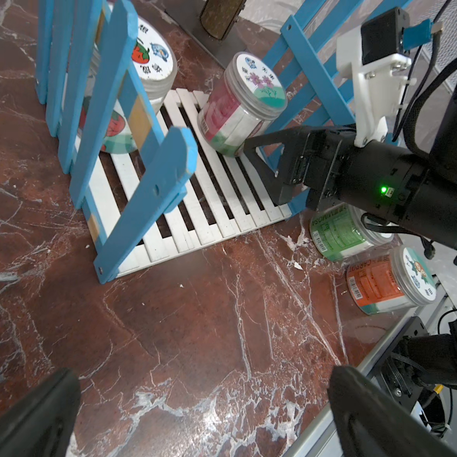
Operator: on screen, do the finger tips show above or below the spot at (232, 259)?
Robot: below
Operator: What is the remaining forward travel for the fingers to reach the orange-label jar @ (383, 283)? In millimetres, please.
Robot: 246 millimetres
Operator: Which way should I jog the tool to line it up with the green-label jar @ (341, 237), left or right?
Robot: right
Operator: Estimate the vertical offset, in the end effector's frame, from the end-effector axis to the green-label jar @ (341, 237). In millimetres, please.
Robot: 94 millimetres down
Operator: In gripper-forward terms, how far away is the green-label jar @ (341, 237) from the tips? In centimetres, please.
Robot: 28.1 centimetres
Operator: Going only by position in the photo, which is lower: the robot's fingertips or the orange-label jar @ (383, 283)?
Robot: the robot's fingertips
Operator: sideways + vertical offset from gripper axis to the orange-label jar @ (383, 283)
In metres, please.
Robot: 0.263 metres right; 0.146 metres down
